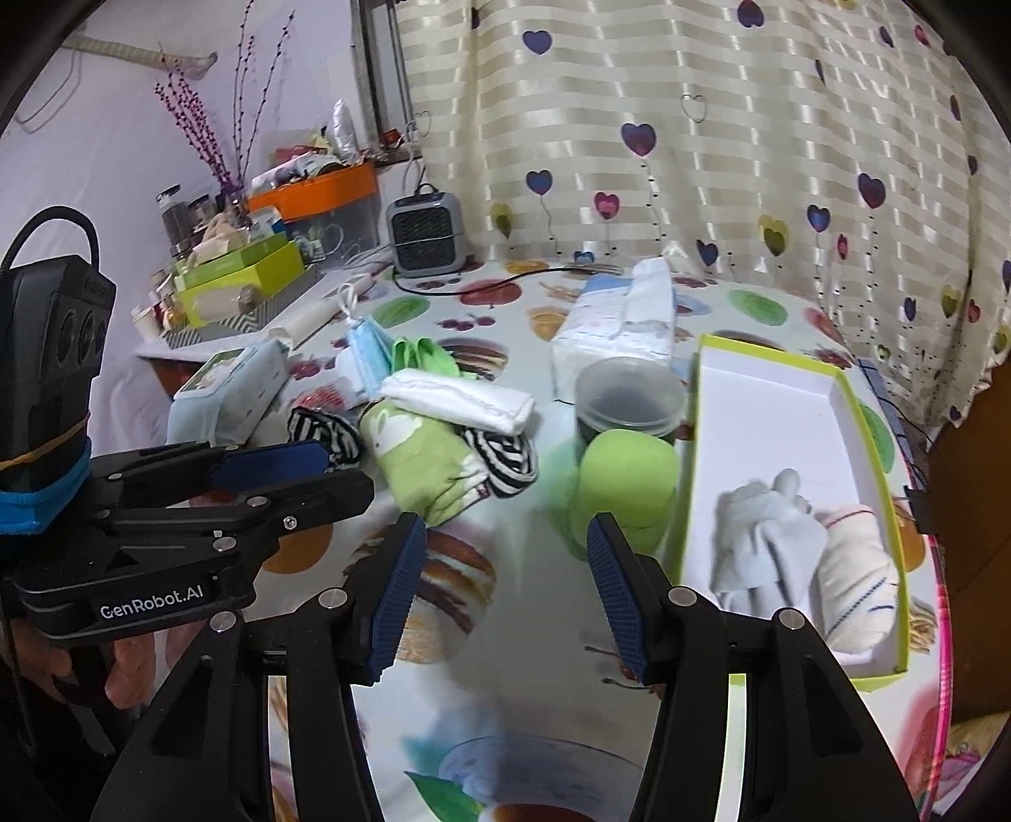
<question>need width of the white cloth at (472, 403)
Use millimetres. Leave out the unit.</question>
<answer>30</answer>
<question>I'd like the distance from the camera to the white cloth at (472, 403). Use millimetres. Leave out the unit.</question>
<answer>233</answer>
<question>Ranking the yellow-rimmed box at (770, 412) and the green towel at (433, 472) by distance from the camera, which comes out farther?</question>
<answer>yellow-rimmed box</answer>
